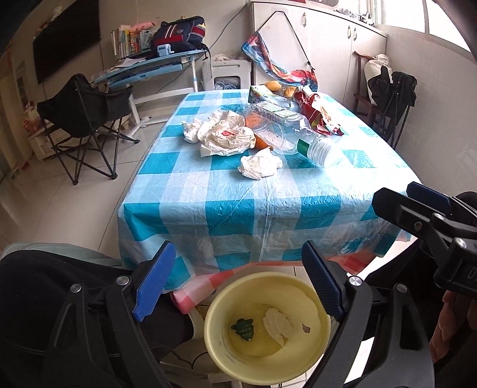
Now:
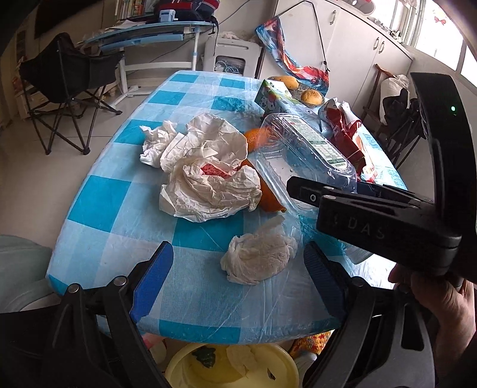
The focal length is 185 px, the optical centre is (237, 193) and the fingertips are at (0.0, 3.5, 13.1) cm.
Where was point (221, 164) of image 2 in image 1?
[231, 130]
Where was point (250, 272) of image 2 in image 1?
[255, 170]
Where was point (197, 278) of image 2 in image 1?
[226, 180]
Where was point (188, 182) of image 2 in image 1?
[215, 139]
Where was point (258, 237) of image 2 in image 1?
[257, 156]
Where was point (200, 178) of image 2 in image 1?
[221, 136]
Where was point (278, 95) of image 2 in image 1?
[260, 93]
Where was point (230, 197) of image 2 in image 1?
[239, 141]
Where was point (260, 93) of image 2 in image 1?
[249, 95]
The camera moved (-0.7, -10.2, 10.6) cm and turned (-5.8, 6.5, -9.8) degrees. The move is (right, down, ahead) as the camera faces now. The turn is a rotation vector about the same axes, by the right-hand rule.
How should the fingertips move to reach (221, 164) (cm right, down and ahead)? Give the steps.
In image 1: (231, 130)
Lens distortion: too large to triangulate
Estimated depth: about 15.1 cm
Right of the camera: about -1.4 cm
Down from the camera: about -2.5 cm
From the fingertips = (right, down, depth) - fingertips = (-1.4, -2.5, 15.1) - (0.0, 3.5, 13.1) = (-1.4, -6.0, 2.0) cm
Between the fingers? no
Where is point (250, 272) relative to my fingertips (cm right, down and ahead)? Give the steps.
In image 1: (255, 170)
Lens distortion: small
Corrected for the turn = (255, 170) rotated by (5.8, -6.5, 9.8) degrees = (239, 153)
Parallax in y = 153 - 272 = -119 px
Pixels from centre = 153 - 193 = -40 px
Depth = (focal length * move down - pixels from centre * move ahead) / parallax = (185 * (-10.2) - (-40) * 10.6) / (-119) = (-1887 - (-424)) / (-119) = -1463 / (-119) = 12.3 cm
Right of the camera: about 1.0 cm
Down from the camera: about 5.6 cm
From the fingertips = (right, down, depth) - fingertips = (1.0, 5.6, 12.3) - (0.0, 3.5, 13.1) = (1.0, 2.1, -0.8) cm
Between the fingers? no
